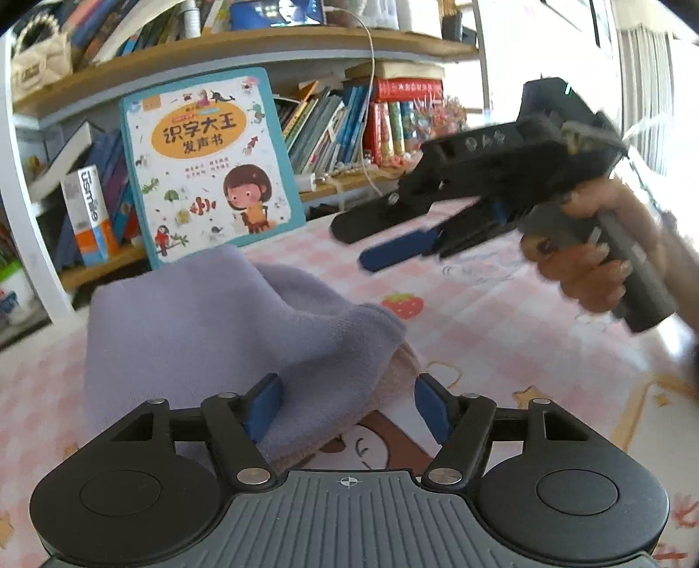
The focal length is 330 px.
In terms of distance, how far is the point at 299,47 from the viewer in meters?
0.459

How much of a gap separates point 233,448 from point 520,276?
1.029 ft

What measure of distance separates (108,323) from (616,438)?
36.2 cm

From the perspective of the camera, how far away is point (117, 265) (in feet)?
1.278

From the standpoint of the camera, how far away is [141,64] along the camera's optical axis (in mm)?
303

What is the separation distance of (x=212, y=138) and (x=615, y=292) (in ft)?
1.636

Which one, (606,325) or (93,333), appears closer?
(93,333)

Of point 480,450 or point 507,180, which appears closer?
point 480,450

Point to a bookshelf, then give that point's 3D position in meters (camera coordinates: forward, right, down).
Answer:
(245, 48), at (0.397, -0.174, -0.415)

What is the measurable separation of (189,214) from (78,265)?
0.703 feet

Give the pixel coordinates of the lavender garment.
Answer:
(210,323)

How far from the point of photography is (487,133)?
5.23 inches

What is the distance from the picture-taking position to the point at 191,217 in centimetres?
40.9

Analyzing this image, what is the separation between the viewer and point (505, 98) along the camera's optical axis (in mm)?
611

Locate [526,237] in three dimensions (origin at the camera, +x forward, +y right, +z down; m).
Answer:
(0.177, 0.107, -0.039)

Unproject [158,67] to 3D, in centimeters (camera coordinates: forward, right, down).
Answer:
(34.7, -30.2, -36.7)

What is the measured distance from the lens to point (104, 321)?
20.4 centimetres

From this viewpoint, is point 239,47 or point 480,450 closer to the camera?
point 480,450

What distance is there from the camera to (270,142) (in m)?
0.447
